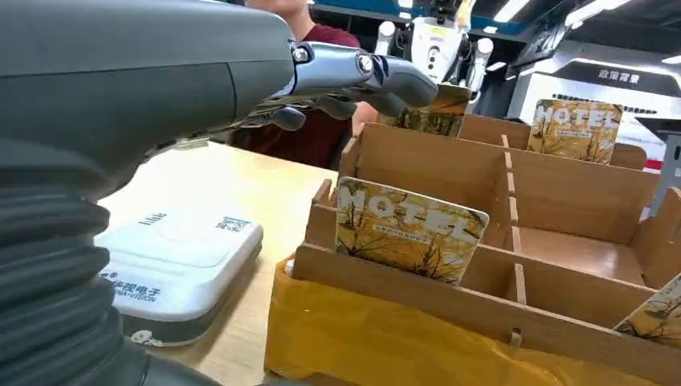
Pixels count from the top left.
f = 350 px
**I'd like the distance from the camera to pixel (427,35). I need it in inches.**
Close to 67.4 in.

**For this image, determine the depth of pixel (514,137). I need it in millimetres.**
Roughly 250 mm.

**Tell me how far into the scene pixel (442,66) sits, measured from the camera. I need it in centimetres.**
173.1 cm.

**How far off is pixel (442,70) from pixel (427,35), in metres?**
roughly 0.184 m

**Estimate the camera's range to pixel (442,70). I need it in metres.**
It's 1.736 m away.

